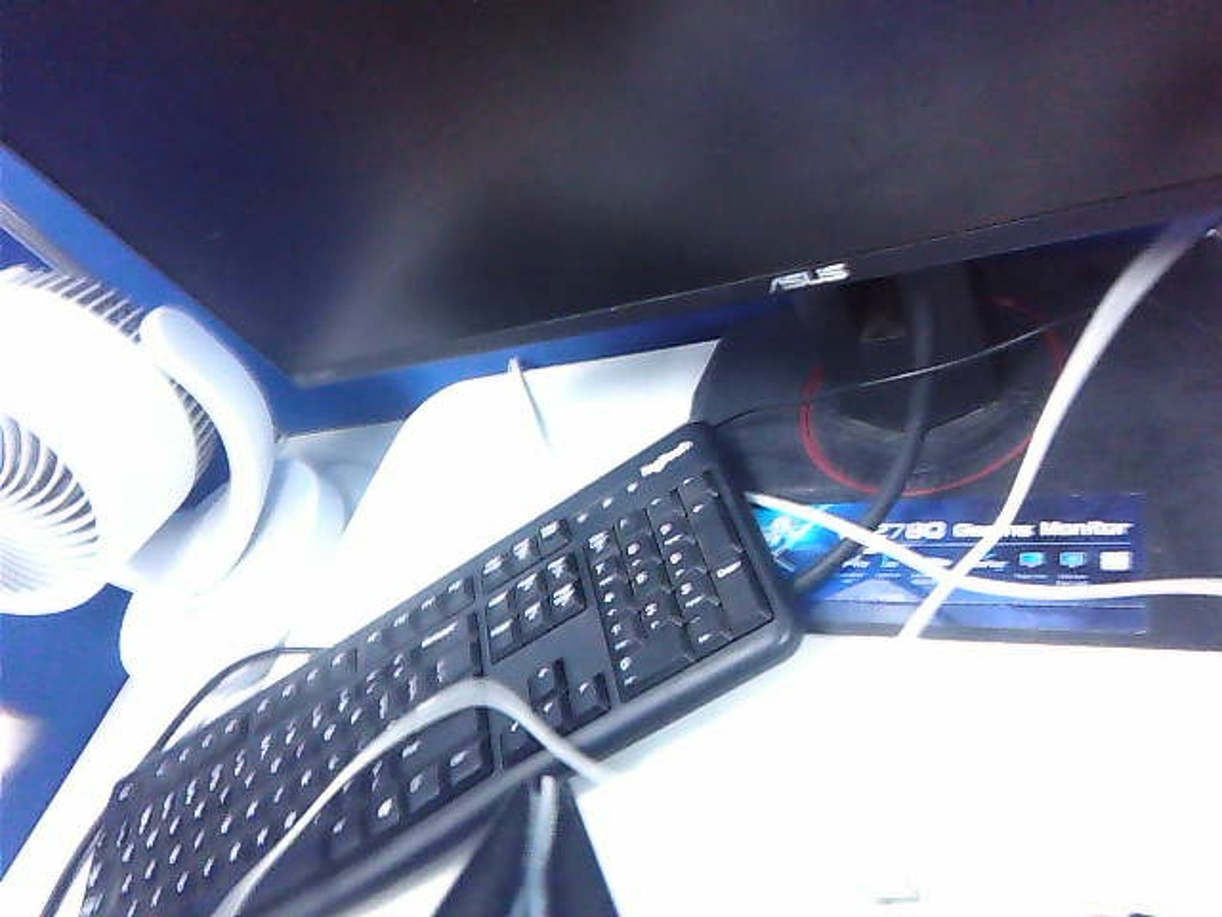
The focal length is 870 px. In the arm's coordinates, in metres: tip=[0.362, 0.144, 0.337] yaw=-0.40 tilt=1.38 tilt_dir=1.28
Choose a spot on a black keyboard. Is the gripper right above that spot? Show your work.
Black keyboard: at (476, 650)
Spot straight below the gripper: below the image
Gap right in the image ~ -0.202 m
Gap up in the image ~ 0.201 m
Image right, in the arm's axes = (cos(yaw), sin(yaw)) = (cos(-0.40), sin(-0.40)) = (0.921, -0.389)
Image up, in the arm's axes = (-sin(yaw), cos(yaw)) = (0.389, 0.921)
Move = gap right * image right + gap up * image up = -0.202 * (0.921, -0.389) + 0.201 * (0.389, 0.921) = (-0.108, 0.264) m
Goal = tip + move = (0.362, 0.144) + (-0.108, 0.264) = (0.254, 0.408) m
Length of the move = sqrt((-0.108)**2 + 0.264**2) = 0.285 m
Lined up (within 0.02 m)? 0.285 >= 0.02, so no
